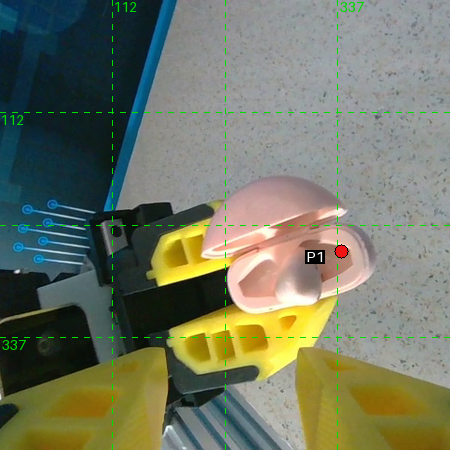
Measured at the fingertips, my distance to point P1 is 2 in.
